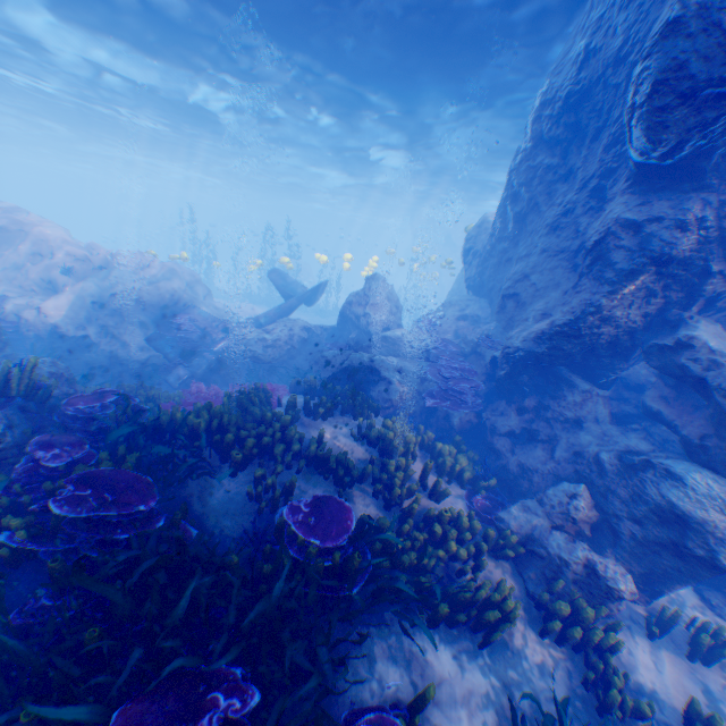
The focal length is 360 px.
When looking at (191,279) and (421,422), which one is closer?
(421,422)

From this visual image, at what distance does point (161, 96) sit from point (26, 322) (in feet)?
50.8

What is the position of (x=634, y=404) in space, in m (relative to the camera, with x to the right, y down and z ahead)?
(6.71, 1.02, 8.96)

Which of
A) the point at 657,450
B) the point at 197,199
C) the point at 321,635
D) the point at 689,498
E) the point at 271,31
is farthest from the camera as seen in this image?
the point at 197,199

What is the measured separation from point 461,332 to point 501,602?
10336 mm

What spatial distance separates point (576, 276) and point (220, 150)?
1280 inches

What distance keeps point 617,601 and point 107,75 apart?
94.0 ft

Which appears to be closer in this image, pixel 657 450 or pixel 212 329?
pixel 657 450

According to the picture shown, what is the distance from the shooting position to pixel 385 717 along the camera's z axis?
396 cm

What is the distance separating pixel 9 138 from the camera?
135ft

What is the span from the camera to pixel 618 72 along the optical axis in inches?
303

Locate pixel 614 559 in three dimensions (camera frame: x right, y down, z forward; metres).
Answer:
(4.54, 3.56, 6.56)

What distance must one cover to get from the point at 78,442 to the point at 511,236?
1324 cm

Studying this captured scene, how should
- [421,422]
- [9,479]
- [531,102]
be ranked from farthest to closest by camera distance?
[531,102]
[421,422]
[9,479]

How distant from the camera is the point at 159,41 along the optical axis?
14.5 m

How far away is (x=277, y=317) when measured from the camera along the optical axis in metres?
17.5

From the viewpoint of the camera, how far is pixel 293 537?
515 centimetres

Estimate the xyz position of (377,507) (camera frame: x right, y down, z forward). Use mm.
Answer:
(269, 2745, 6891)

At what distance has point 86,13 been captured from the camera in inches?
523

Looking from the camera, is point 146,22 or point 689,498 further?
point 146,22

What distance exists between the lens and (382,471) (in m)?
7.08

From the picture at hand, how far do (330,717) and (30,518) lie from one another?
4351 mm

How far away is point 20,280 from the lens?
50.3ft
